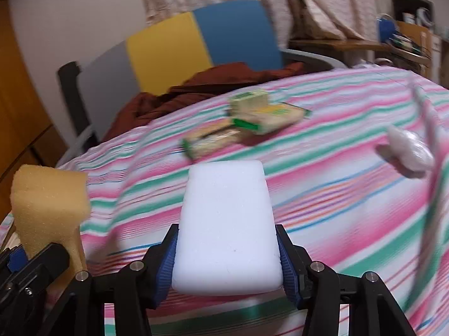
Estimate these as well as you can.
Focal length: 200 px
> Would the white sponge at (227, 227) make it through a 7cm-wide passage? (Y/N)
Y.
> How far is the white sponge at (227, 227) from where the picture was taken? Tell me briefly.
10.8cm.
